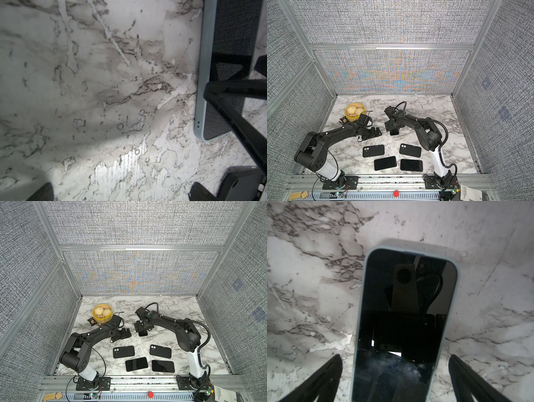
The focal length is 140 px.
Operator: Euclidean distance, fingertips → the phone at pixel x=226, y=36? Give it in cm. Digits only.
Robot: 15.8
